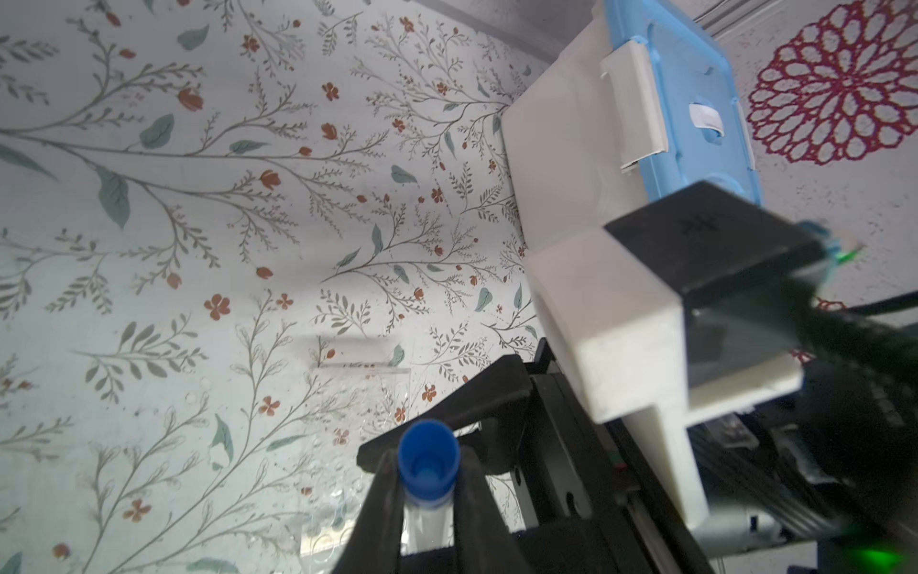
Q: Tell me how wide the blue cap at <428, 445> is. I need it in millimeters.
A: 16 mm.
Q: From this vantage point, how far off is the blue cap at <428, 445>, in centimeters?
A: 8.6 cm.
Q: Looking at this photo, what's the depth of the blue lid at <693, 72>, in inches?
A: 14.3 in.
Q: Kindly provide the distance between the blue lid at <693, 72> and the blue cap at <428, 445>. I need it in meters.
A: 0.485 m.
